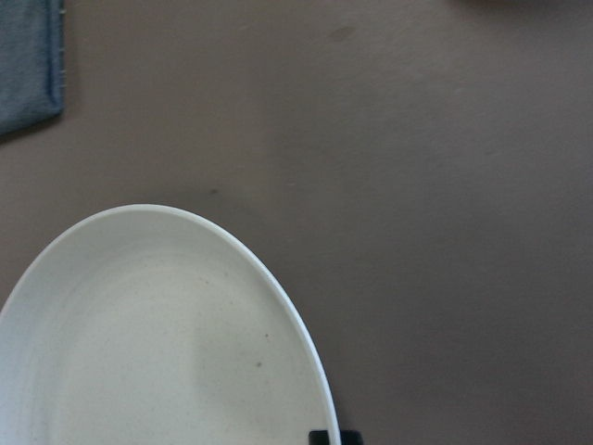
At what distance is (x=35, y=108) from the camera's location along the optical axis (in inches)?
11.21

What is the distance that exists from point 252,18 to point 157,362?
201 millimetres

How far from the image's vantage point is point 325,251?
8.25 inches

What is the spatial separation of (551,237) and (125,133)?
23.8 centimetres

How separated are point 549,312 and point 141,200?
0.706ft

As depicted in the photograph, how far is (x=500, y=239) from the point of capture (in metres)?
0.186

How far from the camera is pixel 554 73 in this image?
19.4 cm

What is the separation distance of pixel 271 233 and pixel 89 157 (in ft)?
0.448

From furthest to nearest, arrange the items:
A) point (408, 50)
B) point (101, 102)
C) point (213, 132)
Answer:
point (101, 102)
point (213, 132)
point (408, 50)

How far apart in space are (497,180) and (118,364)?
0.211 metres

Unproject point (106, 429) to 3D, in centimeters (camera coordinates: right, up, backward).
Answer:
(-10.1, -11.0, -22.6)

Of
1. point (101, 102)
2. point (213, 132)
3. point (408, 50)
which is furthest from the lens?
point (101, 102)

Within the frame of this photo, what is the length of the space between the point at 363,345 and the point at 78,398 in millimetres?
161

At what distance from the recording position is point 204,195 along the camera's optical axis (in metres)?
0.239

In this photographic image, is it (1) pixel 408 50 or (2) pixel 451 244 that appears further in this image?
(1) pixel 408 50

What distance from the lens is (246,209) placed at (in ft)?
0.748

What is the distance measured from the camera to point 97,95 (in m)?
0.280

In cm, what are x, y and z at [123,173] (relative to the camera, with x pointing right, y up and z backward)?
(-10.5, 2.9, -26.0)

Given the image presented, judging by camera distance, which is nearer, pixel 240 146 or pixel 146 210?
pixel 146 210

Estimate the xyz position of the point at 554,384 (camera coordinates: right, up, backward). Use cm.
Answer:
(10.1, -6.4, -16.9)

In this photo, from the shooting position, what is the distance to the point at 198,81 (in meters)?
0.257

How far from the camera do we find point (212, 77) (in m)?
0.254

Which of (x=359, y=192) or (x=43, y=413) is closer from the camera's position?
(x=359, y=192)
